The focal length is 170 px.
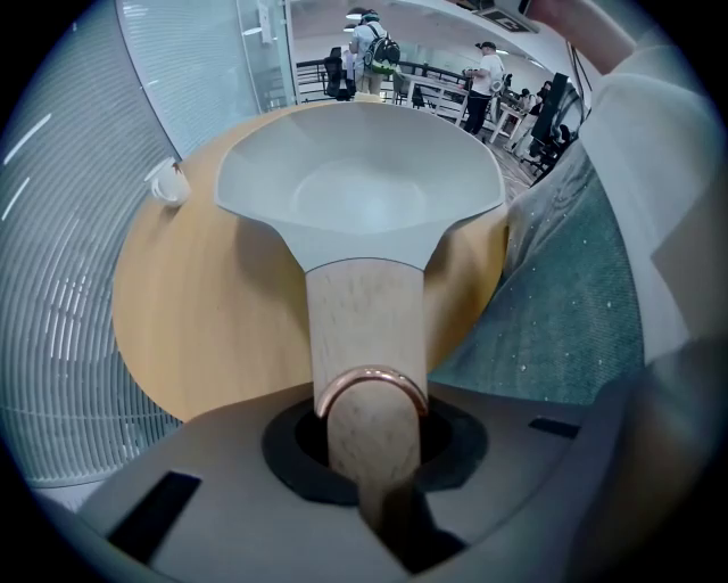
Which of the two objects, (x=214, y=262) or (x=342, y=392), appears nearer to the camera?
(x=342, y=392)

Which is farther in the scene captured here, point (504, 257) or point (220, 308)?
point (504, 257)

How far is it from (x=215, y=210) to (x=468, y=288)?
15.43 inches

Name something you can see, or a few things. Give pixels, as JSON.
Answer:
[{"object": "glossy copper-coloured metal ring", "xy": [372, 374]}]

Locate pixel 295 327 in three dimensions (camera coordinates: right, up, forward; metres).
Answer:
(-0.069, -0.036, 0.153)

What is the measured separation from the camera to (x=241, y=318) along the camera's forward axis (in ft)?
0.506

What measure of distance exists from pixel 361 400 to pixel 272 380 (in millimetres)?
119

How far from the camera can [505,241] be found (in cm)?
20.1

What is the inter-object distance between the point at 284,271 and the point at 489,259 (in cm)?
24.5

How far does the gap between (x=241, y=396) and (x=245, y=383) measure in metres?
0.014

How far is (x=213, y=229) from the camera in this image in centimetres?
20.1

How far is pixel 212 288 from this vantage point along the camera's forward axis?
166 mm

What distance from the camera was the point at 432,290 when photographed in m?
0.173

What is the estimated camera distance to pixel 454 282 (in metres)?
0.176

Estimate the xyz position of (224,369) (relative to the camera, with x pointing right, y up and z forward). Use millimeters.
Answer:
(-145, -82, 135)

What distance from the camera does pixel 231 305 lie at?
159mm

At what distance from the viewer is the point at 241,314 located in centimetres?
15.6
